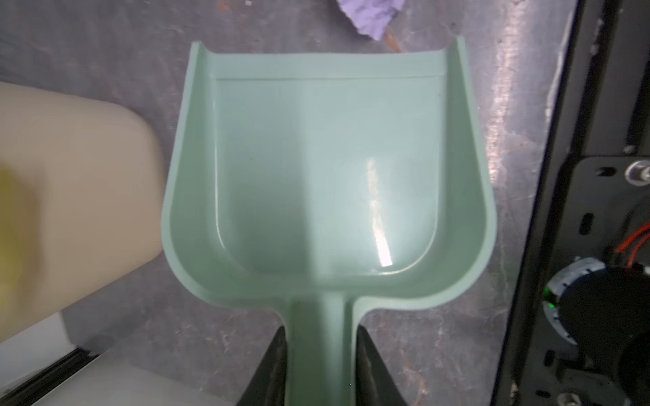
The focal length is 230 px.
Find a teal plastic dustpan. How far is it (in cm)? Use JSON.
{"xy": [328, 212], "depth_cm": 12.5}
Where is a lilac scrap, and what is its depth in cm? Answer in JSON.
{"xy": [371, 14], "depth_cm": 18.0}
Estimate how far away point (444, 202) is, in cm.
12.0
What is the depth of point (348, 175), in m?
0.126
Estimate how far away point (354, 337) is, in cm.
8.0
